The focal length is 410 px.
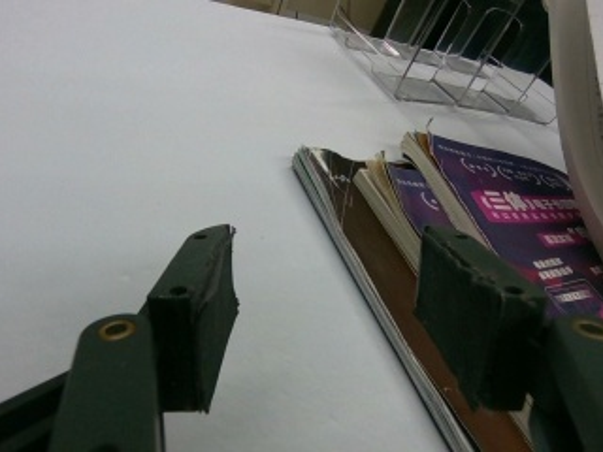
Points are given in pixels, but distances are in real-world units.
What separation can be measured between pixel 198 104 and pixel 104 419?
228mm

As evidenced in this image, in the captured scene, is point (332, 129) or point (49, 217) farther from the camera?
point (332, 129)

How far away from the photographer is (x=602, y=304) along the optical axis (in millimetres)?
213

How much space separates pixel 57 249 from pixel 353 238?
12.5 cm

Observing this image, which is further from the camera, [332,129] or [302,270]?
[332,129]

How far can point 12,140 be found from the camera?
0.577 ft

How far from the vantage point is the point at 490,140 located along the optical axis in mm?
381

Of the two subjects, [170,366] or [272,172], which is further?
[272,172]

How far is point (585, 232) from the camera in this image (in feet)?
0.869

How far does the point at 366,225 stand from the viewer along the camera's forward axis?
0.211 m

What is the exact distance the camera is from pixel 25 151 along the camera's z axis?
0.571 ft

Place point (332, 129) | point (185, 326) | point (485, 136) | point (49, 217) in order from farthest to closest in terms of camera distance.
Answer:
point (485, 136), point (332, 129), point (49, 217), point (185, 326)

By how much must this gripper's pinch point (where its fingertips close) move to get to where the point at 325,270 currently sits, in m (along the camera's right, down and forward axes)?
(0.003, 0.013, 0.075)

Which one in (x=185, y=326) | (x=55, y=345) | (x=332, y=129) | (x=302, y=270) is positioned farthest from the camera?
(x=332, y=129)

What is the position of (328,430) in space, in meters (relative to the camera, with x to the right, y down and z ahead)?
(0.009, 0.069, 0.137)

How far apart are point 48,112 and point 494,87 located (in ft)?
1.500

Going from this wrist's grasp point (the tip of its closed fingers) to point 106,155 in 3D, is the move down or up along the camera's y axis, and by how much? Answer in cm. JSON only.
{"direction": "up", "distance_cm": 4.1}

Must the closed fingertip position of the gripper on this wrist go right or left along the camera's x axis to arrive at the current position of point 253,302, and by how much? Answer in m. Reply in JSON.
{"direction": "left", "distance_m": 0.026}

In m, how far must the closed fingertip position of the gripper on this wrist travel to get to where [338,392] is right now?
0.063

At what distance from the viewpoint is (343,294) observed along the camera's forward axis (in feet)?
0.599

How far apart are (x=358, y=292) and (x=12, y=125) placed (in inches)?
6.91

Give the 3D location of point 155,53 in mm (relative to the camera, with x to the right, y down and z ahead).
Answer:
(-100, -118, 277)

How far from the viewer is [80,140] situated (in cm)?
19.1

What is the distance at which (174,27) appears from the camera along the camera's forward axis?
12.50 inches

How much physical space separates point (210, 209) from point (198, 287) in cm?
12.1

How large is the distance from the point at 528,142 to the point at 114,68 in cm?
38.4

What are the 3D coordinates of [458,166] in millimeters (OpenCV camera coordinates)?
(100, -38, 262)
